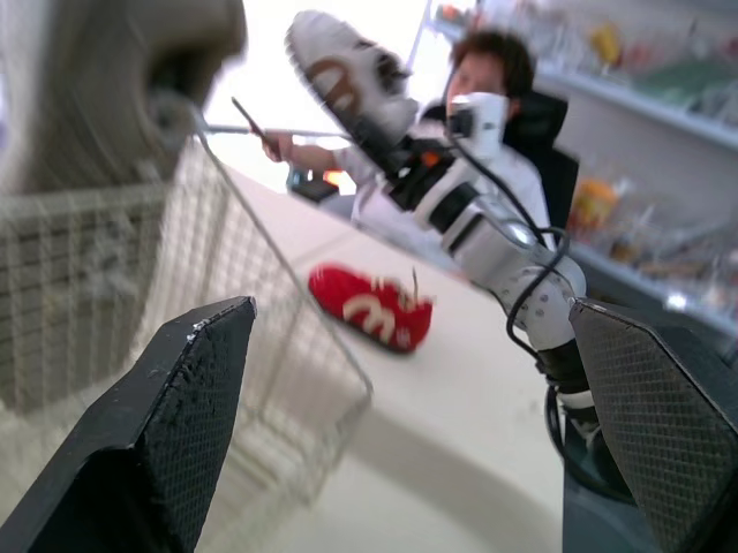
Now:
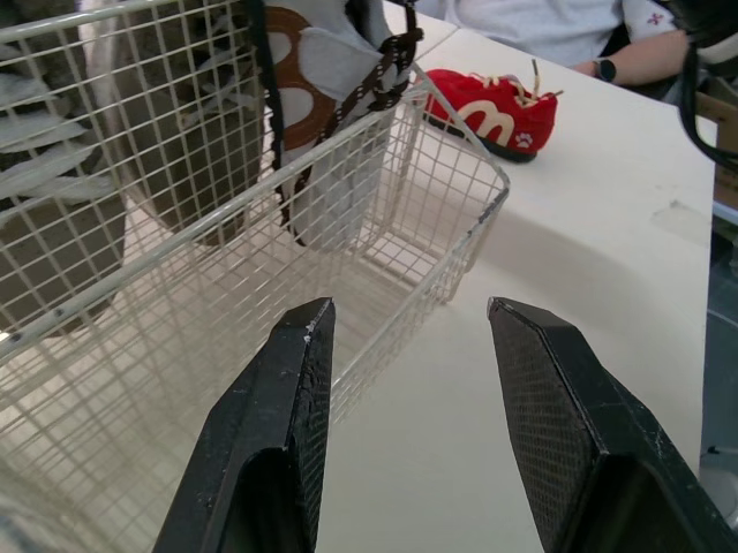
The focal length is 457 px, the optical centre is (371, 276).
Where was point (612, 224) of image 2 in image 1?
[479, 423]
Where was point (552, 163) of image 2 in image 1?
[430, 359]
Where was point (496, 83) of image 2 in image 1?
[381, 284]
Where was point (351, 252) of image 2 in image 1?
hidden
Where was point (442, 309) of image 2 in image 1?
[305, 511]
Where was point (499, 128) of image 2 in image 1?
[382, 324]
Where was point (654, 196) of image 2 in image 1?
[516, 398]
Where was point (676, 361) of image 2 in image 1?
out of view
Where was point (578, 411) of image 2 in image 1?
on the gripper
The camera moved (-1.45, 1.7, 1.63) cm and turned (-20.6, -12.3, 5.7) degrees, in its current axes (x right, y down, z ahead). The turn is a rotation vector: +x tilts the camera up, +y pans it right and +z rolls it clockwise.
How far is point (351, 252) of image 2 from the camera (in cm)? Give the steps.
In image 1: hidden, so can't triangulate
Estimated depth ≈ 35.5 cm
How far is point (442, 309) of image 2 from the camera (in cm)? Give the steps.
In image 1: (305, 511)
Lens distortion: small
With the camera's turn undone = (305, 511) rotated by (20.6, 12.3, -5.7) degrees = (420, 328)
Parallax in x = 420 − 442 = -22 px
Pixels from centre = 420 − 371 = 49 px
Depth = (focal length × move right − pixels from centre × move ahead) / parallax = (457 × (-1.45) − 49 × 1.63) / (-22) = (-662.65 − 79.87) / (-22) = -742.52 / (-22) = 33.8 cm
